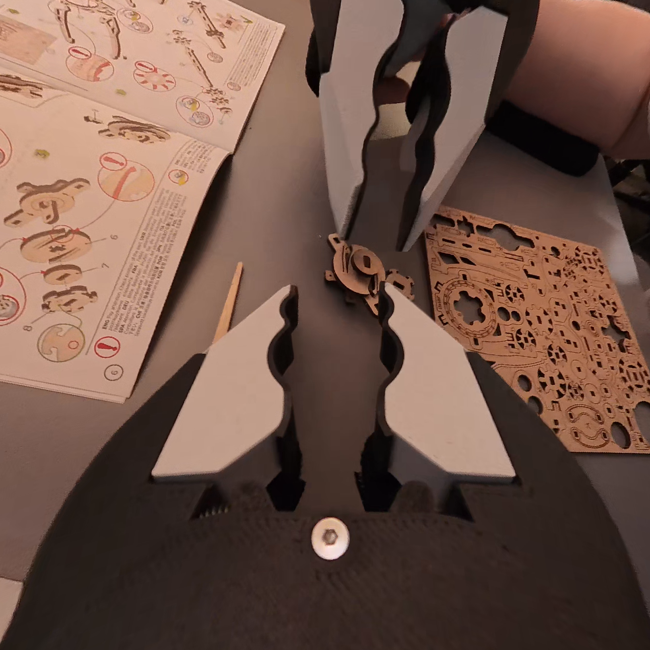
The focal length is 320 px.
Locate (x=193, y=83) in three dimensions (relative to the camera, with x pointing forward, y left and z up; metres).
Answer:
(0.202, 0.082, 0.152)

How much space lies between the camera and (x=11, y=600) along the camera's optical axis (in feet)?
0.312

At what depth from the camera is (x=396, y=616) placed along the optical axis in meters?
0.043

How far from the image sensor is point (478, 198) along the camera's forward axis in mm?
248

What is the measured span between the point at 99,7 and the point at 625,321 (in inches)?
16.83

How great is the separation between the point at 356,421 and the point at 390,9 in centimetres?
17.4

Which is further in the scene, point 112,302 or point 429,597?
point 112,302

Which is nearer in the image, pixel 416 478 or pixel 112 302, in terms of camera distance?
pixel 416 478

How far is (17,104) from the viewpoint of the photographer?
0.480 ft

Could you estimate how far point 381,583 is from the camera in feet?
0.151

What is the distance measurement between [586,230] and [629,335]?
10.2 cm

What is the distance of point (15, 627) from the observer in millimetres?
49

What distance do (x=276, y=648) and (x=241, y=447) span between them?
0.034 meters

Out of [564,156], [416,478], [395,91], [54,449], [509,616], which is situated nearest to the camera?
[509,616]

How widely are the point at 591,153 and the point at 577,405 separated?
0.270 metres

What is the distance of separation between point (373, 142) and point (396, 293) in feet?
0.560

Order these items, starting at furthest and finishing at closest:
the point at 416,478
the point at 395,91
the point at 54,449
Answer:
the point at 395,91, the point at 54,449, the point at 416,478

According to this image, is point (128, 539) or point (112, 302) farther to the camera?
point (112, 302)

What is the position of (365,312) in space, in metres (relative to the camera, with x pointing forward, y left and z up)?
(0.180, -0.024, 0.007)

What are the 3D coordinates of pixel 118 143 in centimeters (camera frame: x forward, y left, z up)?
(15.5, 9.7, 8.6)

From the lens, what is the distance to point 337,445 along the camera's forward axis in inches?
5.86

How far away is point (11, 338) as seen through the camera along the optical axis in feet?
0.417

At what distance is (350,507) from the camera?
0.462 feet
